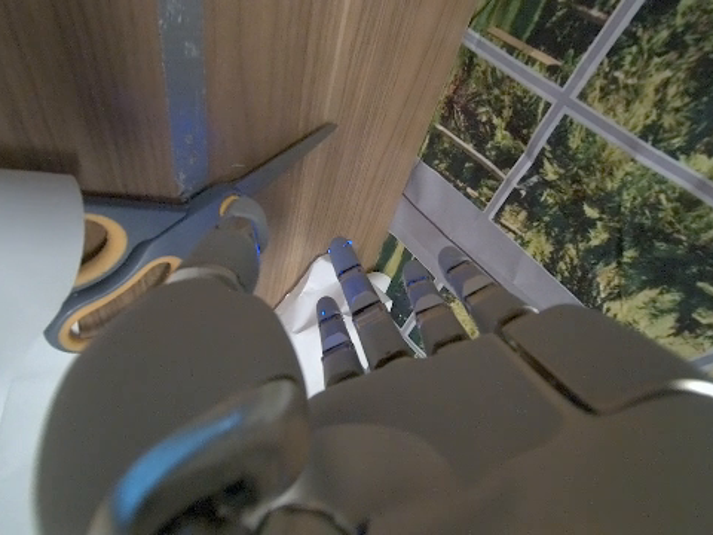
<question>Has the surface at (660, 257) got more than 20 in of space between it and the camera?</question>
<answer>no</answer>
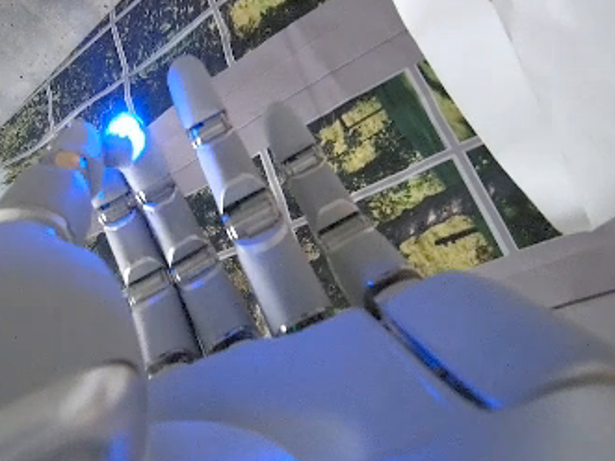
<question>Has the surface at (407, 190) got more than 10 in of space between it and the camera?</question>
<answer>yes</answer>
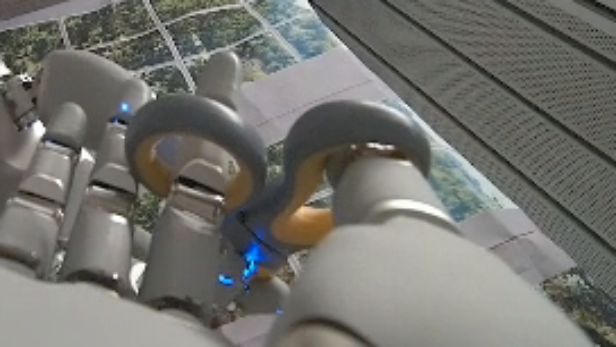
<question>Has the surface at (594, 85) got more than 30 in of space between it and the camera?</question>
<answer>yes</answer>
